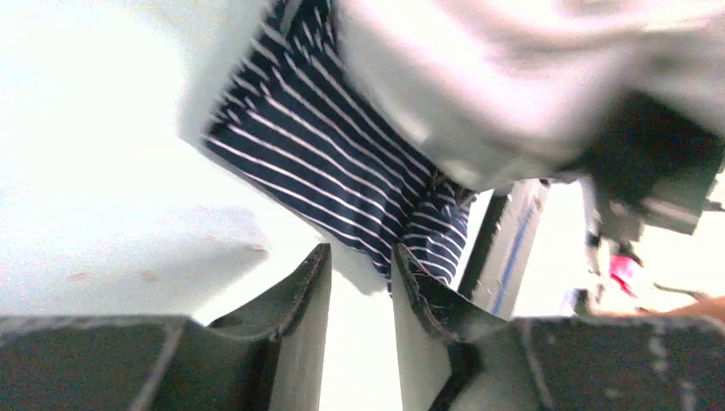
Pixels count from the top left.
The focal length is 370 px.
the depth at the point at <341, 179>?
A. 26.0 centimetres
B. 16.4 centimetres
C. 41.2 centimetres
B. 16.4 centimetres
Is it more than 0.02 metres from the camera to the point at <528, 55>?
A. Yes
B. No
A. Yes
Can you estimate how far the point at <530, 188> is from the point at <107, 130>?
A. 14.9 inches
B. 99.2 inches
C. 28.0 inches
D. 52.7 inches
A. 14.9 inches
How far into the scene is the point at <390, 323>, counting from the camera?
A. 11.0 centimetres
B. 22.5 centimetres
B. 22.5 centimetres
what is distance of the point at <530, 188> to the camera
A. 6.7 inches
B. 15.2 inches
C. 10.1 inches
B. 15.2 inches
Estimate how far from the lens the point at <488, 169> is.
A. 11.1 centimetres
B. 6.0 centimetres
B. 6.0 centimetres
